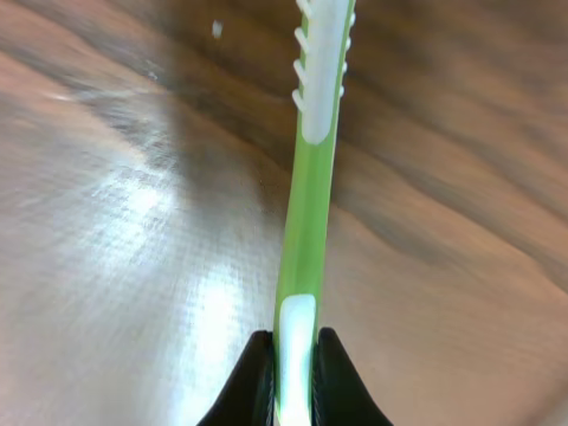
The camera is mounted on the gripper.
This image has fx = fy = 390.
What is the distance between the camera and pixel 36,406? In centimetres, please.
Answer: Approximately 14.0 centimetres.
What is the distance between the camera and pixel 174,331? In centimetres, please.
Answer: Approximately 13.1 centimetres.
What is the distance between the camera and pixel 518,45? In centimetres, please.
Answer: Approximately 10.1 centimetres.
